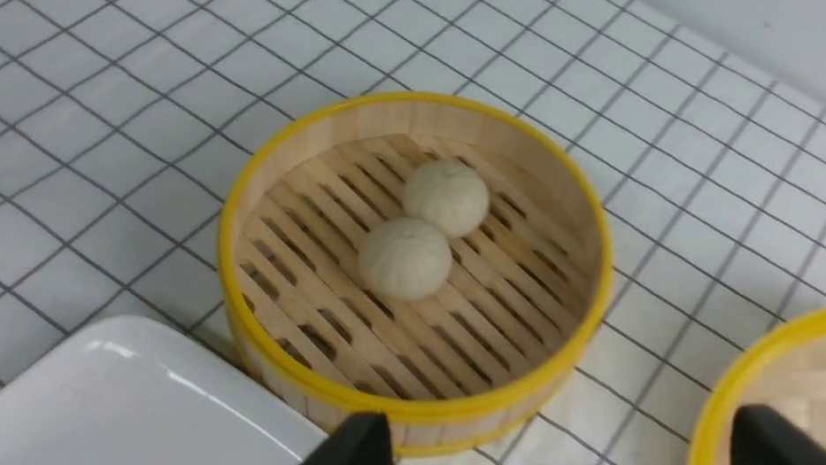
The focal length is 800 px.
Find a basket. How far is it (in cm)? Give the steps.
Position in the image: (451, 361)
Edge pixels: (225, 208), (594, 329)
Span in the image = sqrt((594 - 225)^2 + (329 - 208)^2) = 388 px
Physical span ≈ 21.4 cm
Depth = focal length * physical span / span in the image = 800 * 21.4 / 388 = 44.1 cm
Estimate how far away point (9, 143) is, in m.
0.514
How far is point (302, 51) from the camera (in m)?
0.594
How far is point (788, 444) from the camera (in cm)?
10.1
